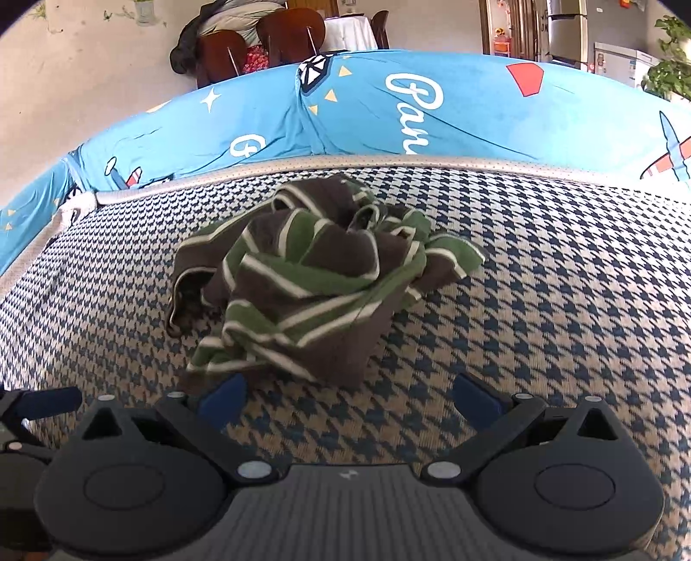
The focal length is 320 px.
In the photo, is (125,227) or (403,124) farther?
(125,227)

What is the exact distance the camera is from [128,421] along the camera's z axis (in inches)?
2.57

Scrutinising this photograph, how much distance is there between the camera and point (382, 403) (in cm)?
20.9

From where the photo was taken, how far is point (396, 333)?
250 mm

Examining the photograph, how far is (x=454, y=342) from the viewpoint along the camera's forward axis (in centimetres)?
23.4

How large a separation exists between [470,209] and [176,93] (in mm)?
1886

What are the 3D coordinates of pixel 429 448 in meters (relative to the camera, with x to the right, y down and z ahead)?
(0.050, 0.092, 0.180)

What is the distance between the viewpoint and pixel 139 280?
0.36 metres

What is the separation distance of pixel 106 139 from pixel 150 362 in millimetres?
680

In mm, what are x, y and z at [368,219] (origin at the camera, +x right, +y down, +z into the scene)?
(16, -66, 256)

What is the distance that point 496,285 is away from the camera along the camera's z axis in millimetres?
264

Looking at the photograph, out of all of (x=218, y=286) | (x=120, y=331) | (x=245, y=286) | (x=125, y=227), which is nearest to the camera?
(x=245, y=286)

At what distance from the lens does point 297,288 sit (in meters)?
0.21

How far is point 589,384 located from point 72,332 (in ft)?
1.84

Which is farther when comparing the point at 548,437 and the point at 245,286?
the point at 245,286

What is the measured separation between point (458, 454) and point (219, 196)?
506mm

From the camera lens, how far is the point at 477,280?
0.27 meters

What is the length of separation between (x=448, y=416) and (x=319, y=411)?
0.09 metres

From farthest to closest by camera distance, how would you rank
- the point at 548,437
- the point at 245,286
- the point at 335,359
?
1. the point at 245,286
2. the point at 335,359
3. the point at 548,437

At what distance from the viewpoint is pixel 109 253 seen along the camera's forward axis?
435 millimetres

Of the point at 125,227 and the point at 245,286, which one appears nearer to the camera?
the point at 245,286

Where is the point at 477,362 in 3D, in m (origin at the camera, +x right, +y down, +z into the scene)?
(0.094, 0.045, 0.218)

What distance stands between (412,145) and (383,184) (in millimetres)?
108
